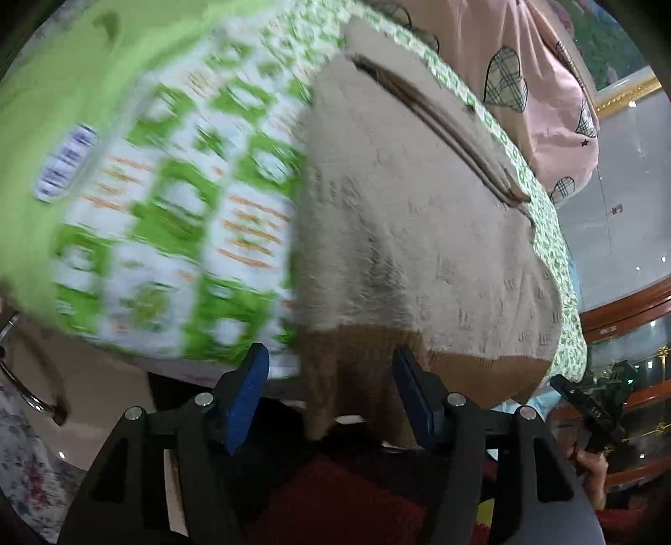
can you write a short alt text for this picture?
a black gripper reaches toward a beige and brown knitted garment lying on green and white patterned fabric.
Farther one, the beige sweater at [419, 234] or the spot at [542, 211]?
the spot at [542, 211]
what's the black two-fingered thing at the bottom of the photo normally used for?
it's used for gripping and picking things up.
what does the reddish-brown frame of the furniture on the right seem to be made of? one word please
wood
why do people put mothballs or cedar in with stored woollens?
they help keep away moths whose larvae eat holes in wool.
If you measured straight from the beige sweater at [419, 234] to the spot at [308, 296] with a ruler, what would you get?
4.2 inches
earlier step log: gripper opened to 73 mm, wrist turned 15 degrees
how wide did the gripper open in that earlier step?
73 mm
